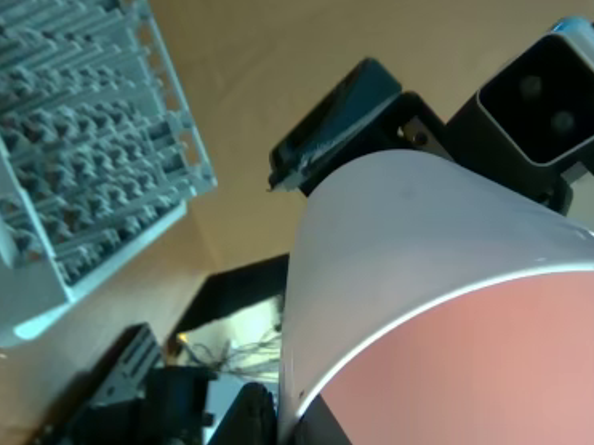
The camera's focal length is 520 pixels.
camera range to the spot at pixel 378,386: 13.0 centimetres
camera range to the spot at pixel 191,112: 97.0 centimetres
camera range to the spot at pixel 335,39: 89.6 centimetres
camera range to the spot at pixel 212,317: 94.9 centimetres
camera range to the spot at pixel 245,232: 104.6 centimetres
